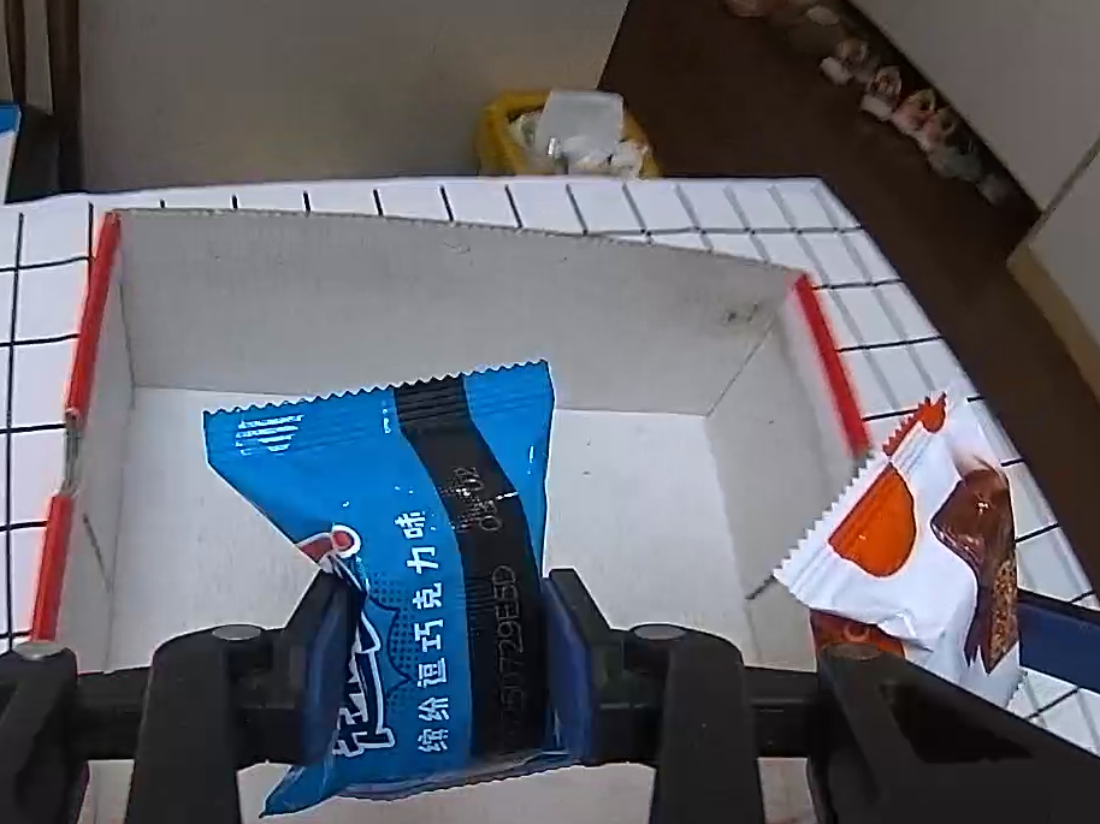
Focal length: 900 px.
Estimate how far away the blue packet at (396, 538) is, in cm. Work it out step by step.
Actual size ≈ 6.8 cm
Edges: (374, 389), (435, 787)
Apparent size = √((435 − 374)² + (787 − 389)²) = 403 px
Distance = focal length × actual size / apparent size = 900 × 6.8 / 403 = 15.2 cm
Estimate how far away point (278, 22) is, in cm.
109.3
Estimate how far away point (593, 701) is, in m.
0.099
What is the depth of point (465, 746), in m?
0.137
